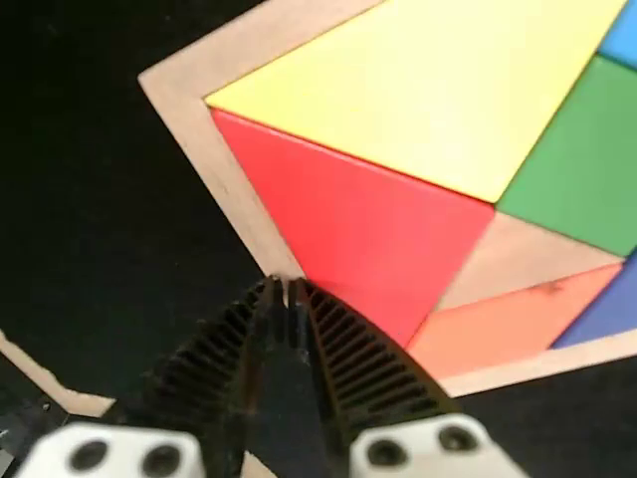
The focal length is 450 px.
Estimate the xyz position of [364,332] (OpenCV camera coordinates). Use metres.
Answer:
(0.008, 0.022, 0.106)

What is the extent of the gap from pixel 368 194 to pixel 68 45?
0.250 ft

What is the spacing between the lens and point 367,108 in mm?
101

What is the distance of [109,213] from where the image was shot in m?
0.12

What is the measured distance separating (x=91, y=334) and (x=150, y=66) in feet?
0.30

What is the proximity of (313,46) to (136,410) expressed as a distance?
81mm

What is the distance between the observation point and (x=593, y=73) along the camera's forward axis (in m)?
0.09

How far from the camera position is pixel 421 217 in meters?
0.12

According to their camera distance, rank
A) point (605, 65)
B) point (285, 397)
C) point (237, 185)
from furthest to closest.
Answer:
point (285, 397) → point (237, 185) → point (605, 65)

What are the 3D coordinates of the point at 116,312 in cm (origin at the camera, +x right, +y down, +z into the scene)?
(-6.7, 2.3, 14.2)

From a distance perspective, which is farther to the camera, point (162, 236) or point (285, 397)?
point (285, 397)

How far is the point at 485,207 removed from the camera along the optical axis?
0.11m

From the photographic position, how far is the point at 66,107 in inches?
4.22

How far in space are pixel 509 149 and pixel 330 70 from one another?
0.04m

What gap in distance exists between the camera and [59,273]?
13.4 centimetres

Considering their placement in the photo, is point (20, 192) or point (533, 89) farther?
point (20, 192)

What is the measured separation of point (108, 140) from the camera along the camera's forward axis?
11.1 centimetres

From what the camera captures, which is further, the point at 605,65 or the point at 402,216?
the point at 402,216

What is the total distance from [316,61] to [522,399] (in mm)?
124

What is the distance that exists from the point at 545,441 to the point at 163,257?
14.5cm

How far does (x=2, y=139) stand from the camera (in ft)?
0.37

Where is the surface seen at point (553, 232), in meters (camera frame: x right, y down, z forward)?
(0.057, -0.002, 0.115)

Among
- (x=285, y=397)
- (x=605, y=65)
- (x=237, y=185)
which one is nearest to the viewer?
(x=605, y=65)
